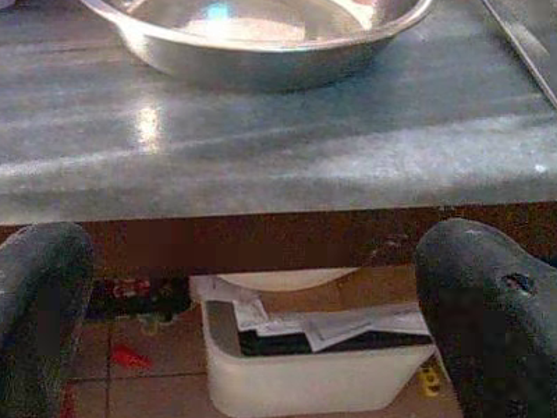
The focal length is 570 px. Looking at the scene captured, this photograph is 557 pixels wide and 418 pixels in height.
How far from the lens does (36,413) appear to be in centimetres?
7.0

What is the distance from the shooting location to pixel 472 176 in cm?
19.9

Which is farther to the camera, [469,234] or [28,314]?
[469,234]

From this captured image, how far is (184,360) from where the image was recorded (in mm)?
878

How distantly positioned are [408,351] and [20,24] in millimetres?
625

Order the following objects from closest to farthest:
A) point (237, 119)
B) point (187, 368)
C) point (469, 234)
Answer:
point (469, 234) < point (237, 119) < point (187, 368)

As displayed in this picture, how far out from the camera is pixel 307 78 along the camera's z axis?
0.202 meters

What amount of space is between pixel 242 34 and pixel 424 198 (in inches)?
4.28

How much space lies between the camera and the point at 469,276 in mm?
88

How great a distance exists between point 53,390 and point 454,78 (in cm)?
20.6

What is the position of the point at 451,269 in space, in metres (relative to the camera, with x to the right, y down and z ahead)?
(0.027, 0.010, 0.093)

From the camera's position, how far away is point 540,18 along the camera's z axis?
0.284 meters

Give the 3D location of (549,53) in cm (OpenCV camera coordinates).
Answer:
(11.5, -6.6, 25.5)

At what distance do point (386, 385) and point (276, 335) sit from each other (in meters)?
0.215

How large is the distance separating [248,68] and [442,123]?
76mm

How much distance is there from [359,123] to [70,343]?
0.148 metres

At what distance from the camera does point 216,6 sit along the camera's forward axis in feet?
0.829

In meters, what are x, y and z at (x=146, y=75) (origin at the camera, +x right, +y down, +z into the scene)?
(-0.050, -0.051, 0.213)

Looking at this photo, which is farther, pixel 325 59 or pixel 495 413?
pixel 325 59

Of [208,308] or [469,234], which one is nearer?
[469,234]

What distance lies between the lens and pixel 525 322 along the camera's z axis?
7.4 cm

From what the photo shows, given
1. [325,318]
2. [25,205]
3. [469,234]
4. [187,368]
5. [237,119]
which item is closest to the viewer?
[469,234]

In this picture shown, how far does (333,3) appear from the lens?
0.261 meters
